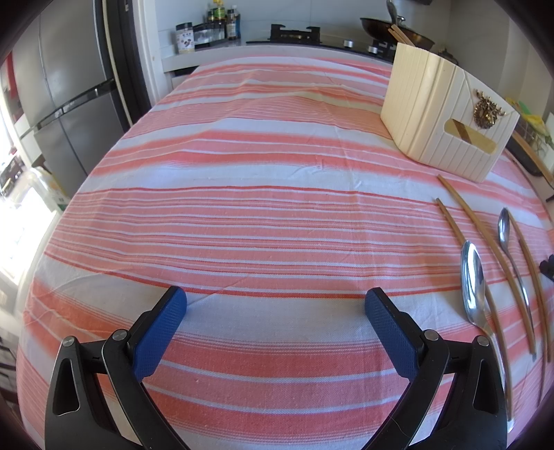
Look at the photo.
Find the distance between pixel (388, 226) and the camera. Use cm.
13.9cm.

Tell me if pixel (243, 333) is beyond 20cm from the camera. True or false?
False

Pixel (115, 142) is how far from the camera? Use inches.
Estimated at 24.0in.

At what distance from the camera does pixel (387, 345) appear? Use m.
About 0.076m from the camera.

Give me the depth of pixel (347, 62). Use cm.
Approximately 41.4cm.

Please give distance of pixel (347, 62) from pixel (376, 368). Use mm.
Roughly 627mm in a straight line.

